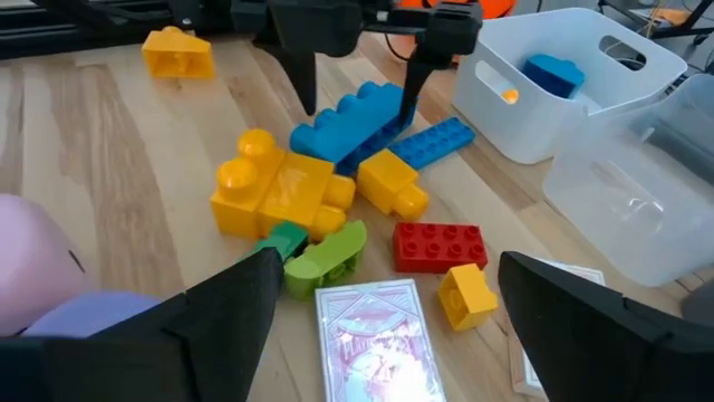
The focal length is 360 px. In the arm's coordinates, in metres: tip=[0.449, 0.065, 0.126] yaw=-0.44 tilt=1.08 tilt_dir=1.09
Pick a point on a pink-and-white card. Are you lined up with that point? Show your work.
Pink-and-white card: at (377, 355)
Going straight down, the gripper lands at: (357, 379)
Error right in the image ≈ 0.011 m
Error up in the image ≈ 0.014 m
Image right, in the arm's axes = (cos(yaw), sin(yaw)) = (cos(-0.44), sin(-0.44)) = (0.905, -0.426)
Image up, in the arm's axes = (-sin(yaw), cos(yaw)) = (0.426, 0.905)
Move = error right × image right + error up × image up = 0.011 × (0.905, -0.426) + 0.014 × (0.426, 0.905) = (0.016, 0.008) m
Goal = tip + move = (0.449, 0.065) + (0.016, 0.008) = (0.465, 0.073) m
Distance to move = √(0.016² + 0.008²) = 0.018 m
Lined up (within 0.02 m)? 0.018 < 0.02, so yes
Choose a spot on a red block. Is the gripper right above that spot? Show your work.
Red block: at (435, 247)
Going straight down, the gripper lands at: (357, 379)
Error right in the image ≈ 0.055 m
Error up in the image ≈ 0.090 m
Image right, in the arm's axes = (cos(yaw), sin(yaw)) = (cos(-0.44), sin(-0.44)) = (0.905, -0.426)
Image up, in the arm's axes = (-sin(yaw), cos(yaw)) = (0.426, 0.905)
Move = error right × image right + error up × image up = 0.055 × (0.905, -0.426) + 0.090 × (0.426, 0.905) = (0.088, 0.058) m
Goal = tip + move = (0.449, 0.065) + (0.088, 0.058) = (0.537, 0.123) m
Distance to move = √(0.088² + 0.058²) = 0.105 m
Lined up (within 0.02 m)? 0.105 ≥ 0.02, so no
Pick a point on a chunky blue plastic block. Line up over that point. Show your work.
Chunky blue plastic block: at (422, 149)
Going straight down, the gripper lands at: (357, 379)
Error right in the image ≈ 0.059 m
Error up in the image ≈ 0.199 m
Image right, in the arm's axes = (cos(yaw), sin(yaw)) = (cos(-0.44), sin(-0.44)) = (0.905, -0.426)
Image up, in the arm's axes = (-sin(yaw), cos(yaw)) = (0.426, 0.905)
Move = error right × image right + error up × image up = 0.059 × (0.905, -0.426) + 0.199 × (0.426, 0.905) = (0.138, 0.155) m
Goal = tip + move = (0.449, 0.065) + (0.138, 0.155) = (0.587, 0.220) m
Distance to move = √(0.138² + 0.155²) = 0.208 m
Lined up before the move (within 0.02 m)? 0.208 ≥ 0.02, so no
